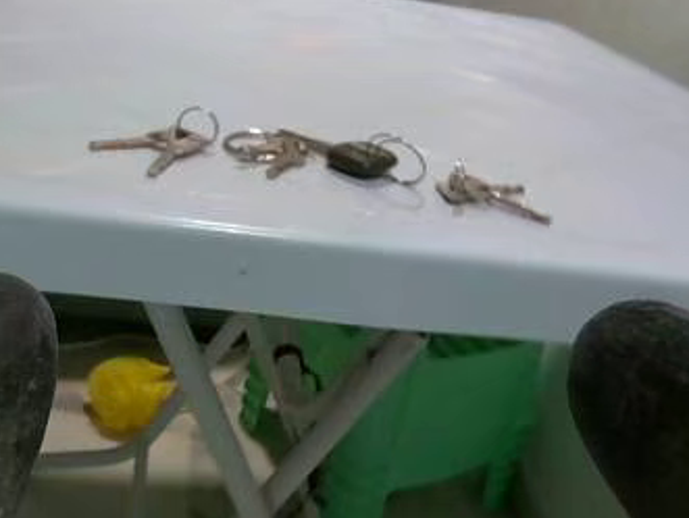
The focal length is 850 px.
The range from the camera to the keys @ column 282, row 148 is forty-seven centimetres.
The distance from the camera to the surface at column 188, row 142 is forty-five centimetres.
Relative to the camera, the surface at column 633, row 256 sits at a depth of forty-four centimetres.
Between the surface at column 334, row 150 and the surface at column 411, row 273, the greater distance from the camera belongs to the surface at column 334, row 150.
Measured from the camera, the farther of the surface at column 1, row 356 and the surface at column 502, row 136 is the surface at column 502, row 136.
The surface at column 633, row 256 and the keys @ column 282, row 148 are nineteen centimetres apart.
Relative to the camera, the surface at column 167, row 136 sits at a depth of forty-five centimetres.
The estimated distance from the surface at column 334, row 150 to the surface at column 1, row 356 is forty centimetres.
